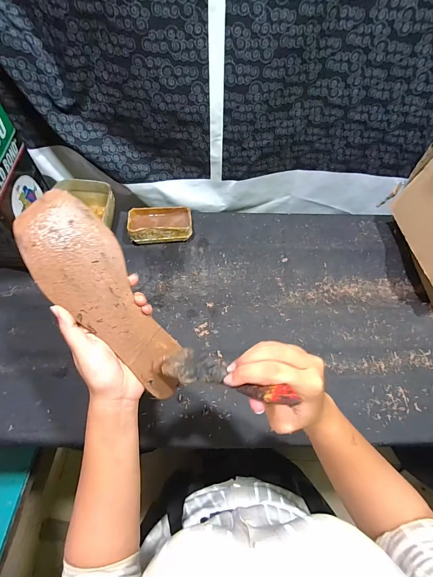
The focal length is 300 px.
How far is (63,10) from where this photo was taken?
0.52 m

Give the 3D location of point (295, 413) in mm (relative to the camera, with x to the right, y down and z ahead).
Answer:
(67, 107, 254)

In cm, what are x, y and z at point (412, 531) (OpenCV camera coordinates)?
(19.5, 24.2, 29.6)

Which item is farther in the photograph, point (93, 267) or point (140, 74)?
point (140, 74)

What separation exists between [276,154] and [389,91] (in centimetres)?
26.4

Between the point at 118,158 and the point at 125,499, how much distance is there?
0.70 meters

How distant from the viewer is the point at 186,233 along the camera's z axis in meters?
0.60

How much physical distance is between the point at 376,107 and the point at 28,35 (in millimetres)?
729

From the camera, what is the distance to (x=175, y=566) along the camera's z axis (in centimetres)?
22.9

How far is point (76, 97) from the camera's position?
2.089 ft

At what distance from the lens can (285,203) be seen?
913mm

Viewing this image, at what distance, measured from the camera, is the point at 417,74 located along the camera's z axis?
2.024 feet

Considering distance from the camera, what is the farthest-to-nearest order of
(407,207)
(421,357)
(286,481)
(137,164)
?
1. (286,481)
2. (137,164)
3. (407,207)
4. (421,357)

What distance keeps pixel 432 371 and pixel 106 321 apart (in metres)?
0.52

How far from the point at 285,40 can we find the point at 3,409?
2.612ft

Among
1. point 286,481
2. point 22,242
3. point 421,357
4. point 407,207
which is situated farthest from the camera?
point 286,481

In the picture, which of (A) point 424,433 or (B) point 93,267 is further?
(A) point 424,433

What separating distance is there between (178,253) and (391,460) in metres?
1.10

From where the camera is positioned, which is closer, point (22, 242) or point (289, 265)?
point (22, 242)

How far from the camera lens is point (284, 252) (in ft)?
2.05

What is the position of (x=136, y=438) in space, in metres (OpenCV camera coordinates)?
(-0.087, 0.163, 0.324)

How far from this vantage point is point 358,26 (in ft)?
1.83

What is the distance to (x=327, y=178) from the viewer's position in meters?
0.85
